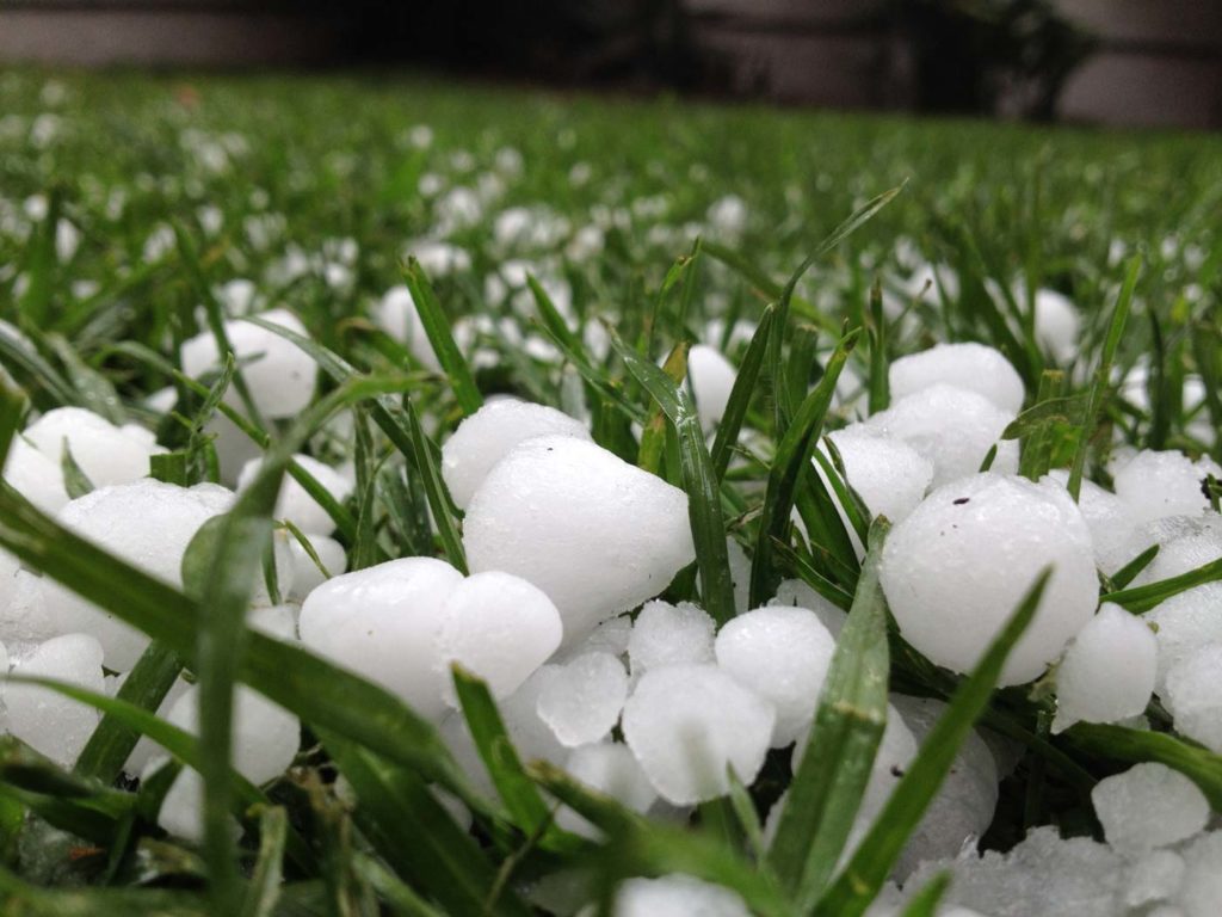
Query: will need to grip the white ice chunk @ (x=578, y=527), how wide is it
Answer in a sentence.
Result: The white ice chunk @ (x=578, y=527) is roughly 1.2 cm across.
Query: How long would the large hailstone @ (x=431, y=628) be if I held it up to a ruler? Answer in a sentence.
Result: The estimate for the length of the large hailstone @ (x=431, y=628) is 1.5 cm.
